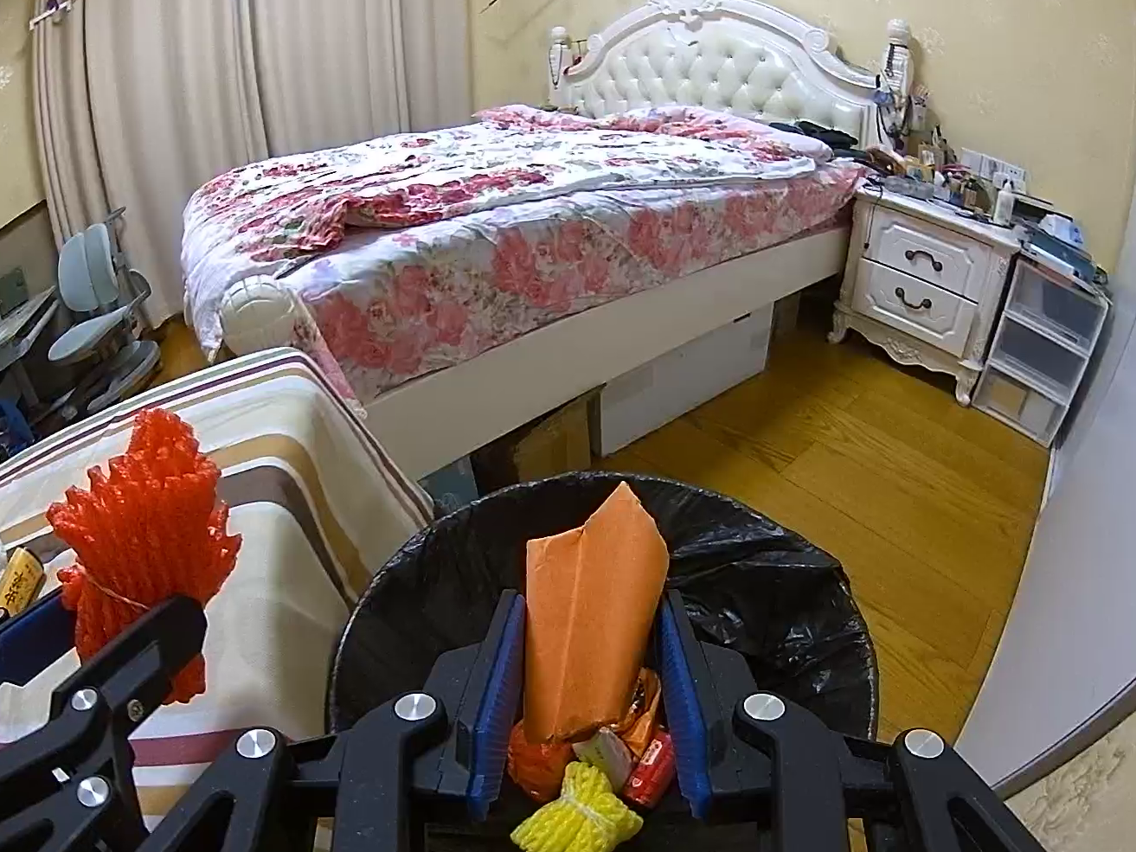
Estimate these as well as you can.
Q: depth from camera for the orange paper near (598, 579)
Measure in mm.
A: 111 mm
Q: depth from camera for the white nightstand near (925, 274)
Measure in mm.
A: 1271 mm
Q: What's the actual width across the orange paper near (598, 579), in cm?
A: 2.7 cm
